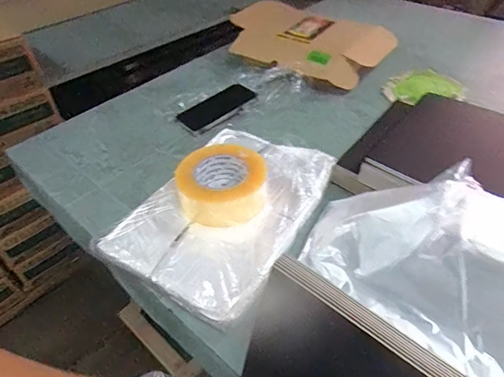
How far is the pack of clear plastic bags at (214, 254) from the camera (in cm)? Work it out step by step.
Edges: (318, 150), (202, 318)
Real size across the line of sight ≈ 30.7 cm
Size in the image = sqrt((318 - 202)^2 + (318 - 150)^2) = 204 px
Focal length ≈ 370 px
Distance = focal length * real size / size in the image = 370 * 30.7 / 204 = 55.7 cm
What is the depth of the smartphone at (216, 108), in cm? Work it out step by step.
Edges: (185, 126), (252, 90)
Real size across the line of sight ≈ 15.4 cm
Size in the image = sqrt((252 - 185)^2 + (126 - 90)^2) = 76 px
Distance = focal length * real size / size in the image = 370 * 15.4 / 76 = 75.0 cm
